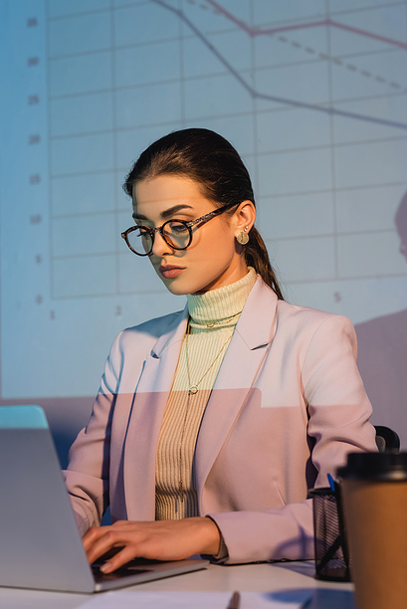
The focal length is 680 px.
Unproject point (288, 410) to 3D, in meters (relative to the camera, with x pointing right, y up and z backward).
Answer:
(0.17, -0.21, -1.33)

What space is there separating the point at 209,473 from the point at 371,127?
2.88 feet

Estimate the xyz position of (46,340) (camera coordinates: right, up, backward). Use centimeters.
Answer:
(-44, -10, -191)

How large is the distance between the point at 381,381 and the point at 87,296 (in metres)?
0.82

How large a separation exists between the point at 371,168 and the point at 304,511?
880 millimetres

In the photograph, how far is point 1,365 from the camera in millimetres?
2022

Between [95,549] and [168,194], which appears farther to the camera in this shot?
[168,194]

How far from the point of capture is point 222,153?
159 centimetres

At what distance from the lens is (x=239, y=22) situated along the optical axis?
5.78 ft

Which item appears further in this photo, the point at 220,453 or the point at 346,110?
the point at 346,110

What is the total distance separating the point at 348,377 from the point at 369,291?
1.16ft

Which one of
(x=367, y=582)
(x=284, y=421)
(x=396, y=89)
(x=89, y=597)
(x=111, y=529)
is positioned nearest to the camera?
(x=367, y=582)

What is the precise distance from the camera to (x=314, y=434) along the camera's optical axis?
126 centimetres

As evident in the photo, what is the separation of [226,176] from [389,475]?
3.62 feet

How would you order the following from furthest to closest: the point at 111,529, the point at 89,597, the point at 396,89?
the point at 396,89 → the point at 111,529 → the point at 89,597

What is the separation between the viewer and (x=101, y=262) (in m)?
1.86

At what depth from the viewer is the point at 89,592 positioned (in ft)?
2.44

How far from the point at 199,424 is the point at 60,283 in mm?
691

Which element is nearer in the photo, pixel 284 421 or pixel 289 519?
pixel 289 519

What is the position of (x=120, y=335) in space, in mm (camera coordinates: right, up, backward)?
(-205, -78, -1689)

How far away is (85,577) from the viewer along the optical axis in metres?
0.73

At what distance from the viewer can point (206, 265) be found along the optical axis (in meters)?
1.52

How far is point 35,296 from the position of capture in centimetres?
195
